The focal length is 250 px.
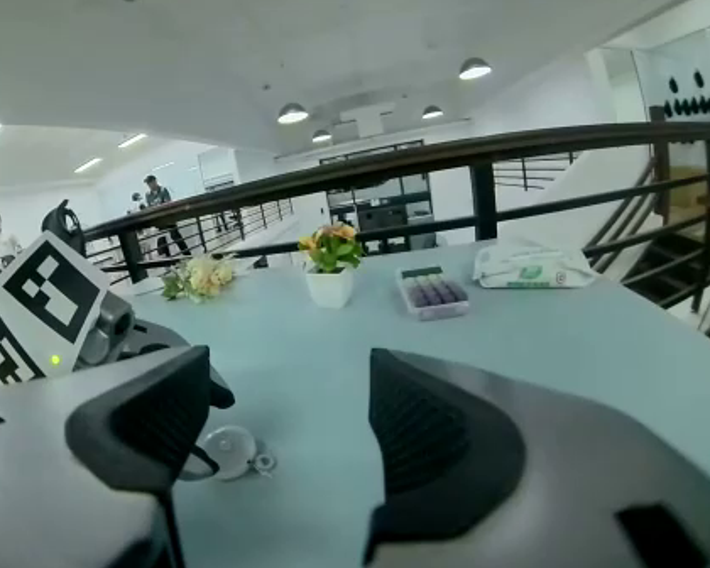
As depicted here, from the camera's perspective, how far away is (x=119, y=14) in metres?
0.815

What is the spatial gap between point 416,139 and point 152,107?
5554 mm

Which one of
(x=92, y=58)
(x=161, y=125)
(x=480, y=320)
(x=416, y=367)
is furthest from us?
(x=161, y=125)

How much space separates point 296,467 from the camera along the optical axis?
19.7cm

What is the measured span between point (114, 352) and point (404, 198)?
281.01 inches

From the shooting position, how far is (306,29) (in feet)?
8.097

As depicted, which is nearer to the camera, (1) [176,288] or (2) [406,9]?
(1) [176,288]

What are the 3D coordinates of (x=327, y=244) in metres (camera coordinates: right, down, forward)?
(-0.044, -0.063, 0.409)

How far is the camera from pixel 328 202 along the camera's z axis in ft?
22.225

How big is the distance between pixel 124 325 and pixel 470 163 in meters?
0.820

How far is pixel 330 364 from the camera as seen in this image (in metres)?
0.320

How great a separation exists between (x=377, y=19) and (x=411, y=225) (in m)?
3.871

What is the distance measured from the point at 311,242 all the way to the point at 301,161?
21.115 feet

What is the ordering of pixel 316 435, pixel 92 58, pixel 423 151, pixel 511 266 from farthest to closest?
pixel 92 58 > pixel 423 151 > pixel 511 266 > pixel 316 435

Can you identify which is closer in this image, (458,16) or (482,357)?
(482,357)

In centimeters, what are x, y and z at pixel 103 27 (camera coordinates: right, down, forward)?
(-209.7, -221.1, 80.9)

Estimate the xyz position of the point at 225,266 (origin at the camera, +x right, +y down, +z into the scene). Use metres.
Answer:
(-0.341, -0.039, 0.625)

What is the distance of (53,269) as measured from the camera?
0.089m

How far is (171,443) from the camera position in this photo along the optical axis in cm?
6.0

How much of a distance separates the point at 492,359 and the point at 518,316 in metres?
0.098

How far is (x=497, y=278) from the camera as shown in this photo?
1.373 ft

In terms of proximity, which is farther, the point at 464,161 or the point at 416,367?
the point at 464,161

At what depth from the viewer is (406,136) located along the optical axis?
5585 mm
